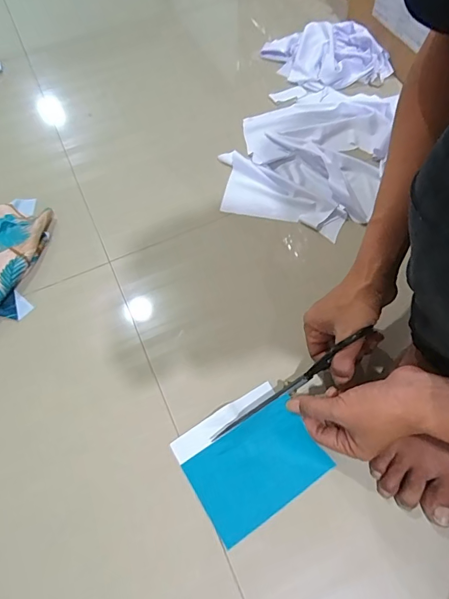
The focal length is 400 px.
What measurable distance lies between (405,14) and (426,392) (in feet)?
2.181

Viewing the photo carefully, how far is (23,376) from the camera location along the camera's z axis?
54.5 centimetres

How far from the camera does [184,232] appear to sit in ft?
2.063

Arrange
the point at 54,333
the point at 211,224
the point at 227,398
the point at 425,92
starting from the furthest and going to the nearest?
1. the point at 211,224
2. the point at 54,333
3. the point at 227,398
4. the point at 425,92

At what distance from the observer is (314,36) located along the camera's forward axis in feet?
2.536

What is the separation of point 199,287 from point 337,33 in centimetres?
59.2

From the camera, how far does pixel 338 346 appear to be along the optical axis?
429 millimetres

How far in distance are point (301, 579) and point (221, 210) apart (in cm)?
48.9

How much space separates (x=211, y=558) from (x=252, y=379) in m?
0.200

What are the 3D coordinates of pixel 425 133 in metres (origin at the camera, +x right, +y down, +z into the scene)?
(0.201, -0.166, 0.392)

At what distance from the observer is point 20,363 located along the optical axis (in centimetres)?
55.0

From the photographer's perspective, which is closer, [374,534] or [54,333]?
[374,534]

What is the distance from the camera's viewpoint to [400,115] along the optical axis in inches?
15.79

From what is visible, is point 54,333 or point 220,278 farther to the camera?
point 220,278

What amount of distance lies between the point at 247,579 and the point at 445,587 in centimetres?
19.4

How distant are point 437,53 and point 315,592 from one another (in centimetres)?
54.0

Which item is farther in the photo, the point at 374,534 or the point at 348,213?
the point at 348,213

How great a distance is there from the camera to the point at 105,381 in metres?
0.571

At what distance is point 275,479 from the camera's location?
0.444 metres

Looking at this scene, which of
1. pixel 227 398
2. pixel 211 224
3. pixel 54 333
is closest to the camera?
pixel 227 398

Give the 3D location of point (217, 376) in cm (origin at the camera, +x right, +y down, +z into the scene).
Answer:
(-0.8, 9.8, 51.7)

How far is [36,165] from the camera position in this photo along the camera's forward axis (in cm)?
93.2

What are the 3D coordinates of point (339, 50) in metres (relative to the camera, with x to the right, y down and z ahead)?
(0.227, -0.493, 0.778)
